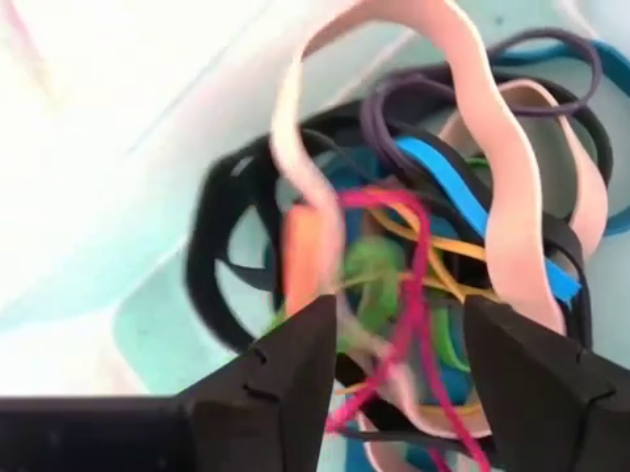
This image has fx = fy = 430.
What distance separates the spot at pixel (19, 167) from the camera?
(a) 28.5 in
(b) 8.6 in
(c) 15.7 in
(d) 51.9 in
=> b
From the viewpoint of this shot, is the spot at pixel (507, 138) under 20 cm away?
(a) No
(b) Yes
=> b
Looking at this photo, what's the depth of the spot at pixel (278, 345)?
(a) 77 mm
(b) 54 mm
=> a
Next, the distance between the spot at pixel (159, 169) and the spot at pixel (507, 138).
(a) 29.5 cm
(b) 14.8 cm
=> b
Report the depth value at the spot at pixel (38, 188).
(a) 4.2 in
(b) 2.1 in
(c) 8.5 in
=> c
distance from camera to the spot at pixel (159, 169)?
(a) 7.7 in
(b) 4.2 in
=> a
